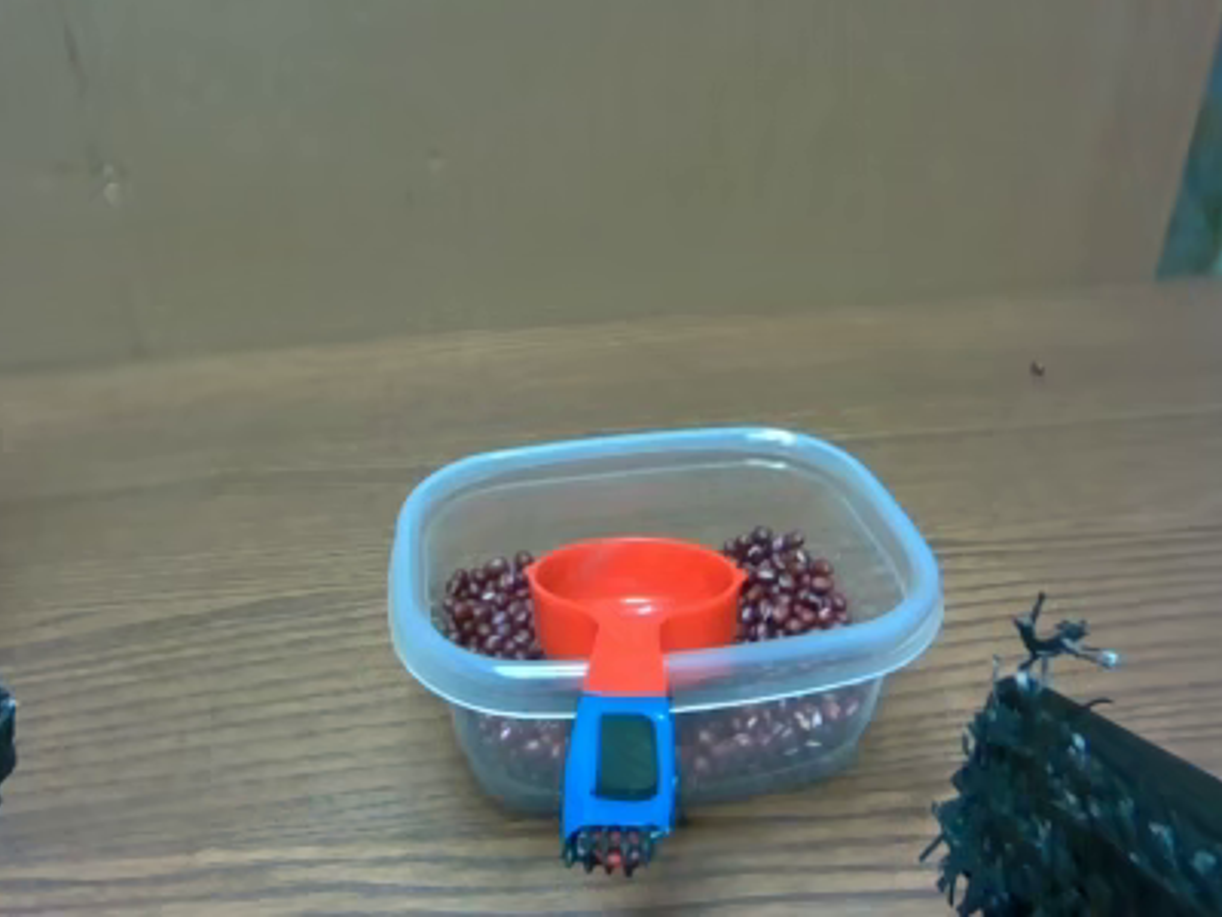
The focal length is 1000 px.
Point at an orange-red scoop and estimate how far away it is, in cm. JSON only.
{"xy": [630, 585], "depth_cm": 33.1}
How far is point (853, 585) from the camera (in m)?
0.324
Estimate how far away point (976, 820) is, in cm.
9.4
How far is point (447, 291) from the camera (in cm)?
62.3
